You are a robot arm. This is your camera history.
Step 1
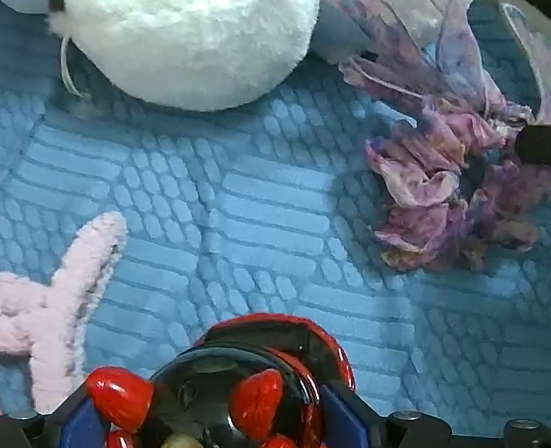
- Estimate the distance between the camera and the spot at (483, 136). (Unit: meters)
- 0.259 m
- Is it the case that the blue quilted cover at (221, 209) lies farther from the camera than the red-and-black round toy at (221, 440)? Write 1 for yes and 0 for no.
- 1
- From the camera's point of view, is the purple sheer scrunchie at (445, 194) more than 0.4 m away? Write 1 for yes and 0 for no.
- 0
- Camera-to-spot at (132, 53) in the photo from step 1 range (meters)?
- 0.248 m
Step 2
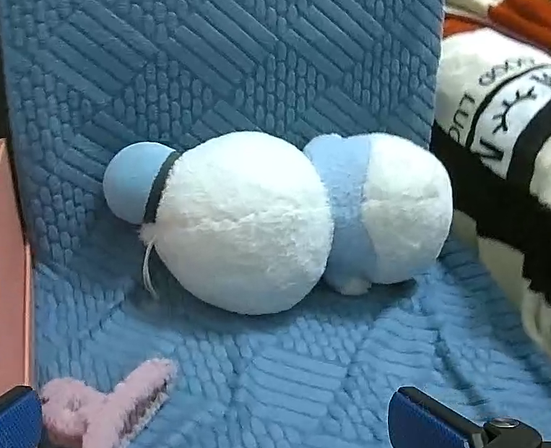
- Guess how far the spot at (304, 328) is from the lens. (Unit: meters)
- 0.406 m
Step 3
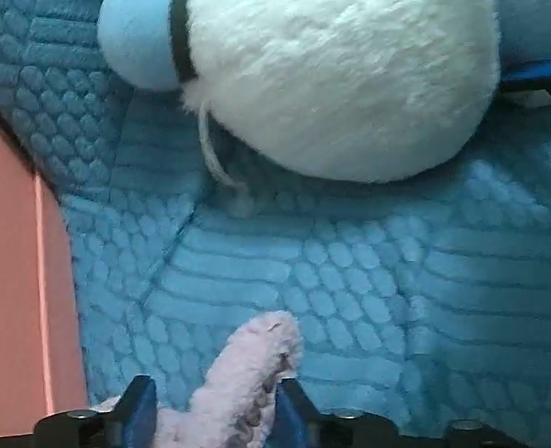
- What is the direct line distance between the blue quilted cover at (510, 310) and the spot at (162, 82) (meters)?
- 0.179 m
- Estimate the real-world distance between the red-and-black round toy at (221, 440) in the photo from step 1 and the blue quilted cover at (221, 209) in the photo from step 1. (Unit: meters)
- 0.169 m
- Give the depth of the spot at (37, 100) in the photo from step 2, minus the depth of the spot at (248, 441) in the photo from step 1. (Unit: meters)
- 0.244 m
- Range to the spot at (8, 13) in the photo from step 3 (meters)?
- 0.235 m
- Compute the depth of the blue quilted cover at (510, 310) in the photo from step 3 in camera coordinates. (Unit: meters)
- 0.180 m
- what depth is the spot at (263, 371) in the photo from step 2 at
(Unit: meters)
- 0.368 m
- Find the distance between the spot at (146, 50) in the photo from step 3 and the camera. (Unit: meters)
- 0.233 m
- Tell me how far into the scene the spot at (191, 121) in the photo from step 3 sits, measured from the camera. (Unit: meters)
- 0.279 m
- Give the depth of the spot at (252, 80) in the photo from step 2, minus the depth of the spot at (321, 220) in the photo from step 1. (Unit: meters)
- 0.124 m
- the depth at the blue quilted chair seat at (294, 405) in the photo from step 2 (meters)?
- 0.345 m
